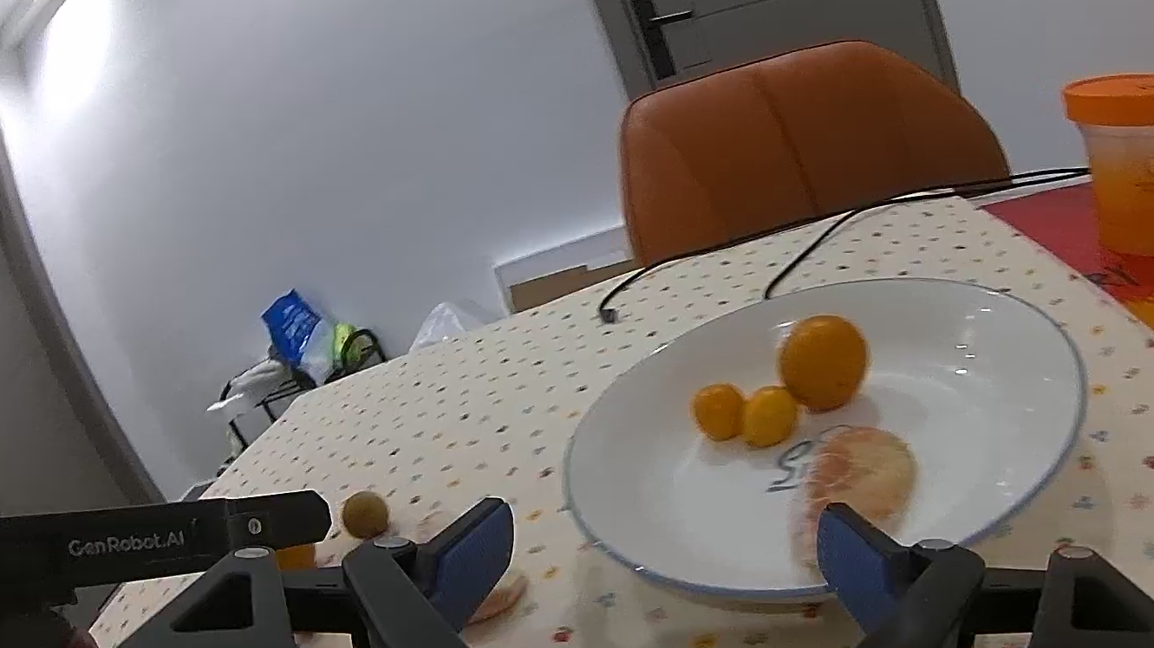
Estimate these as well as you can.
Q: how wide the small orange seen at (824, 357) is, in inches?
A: 1.6
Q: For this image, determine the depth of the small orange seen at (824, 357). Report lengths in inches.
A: 10.6
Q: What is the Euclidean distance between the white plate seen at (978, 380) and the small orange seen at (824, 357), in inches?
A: 2.7
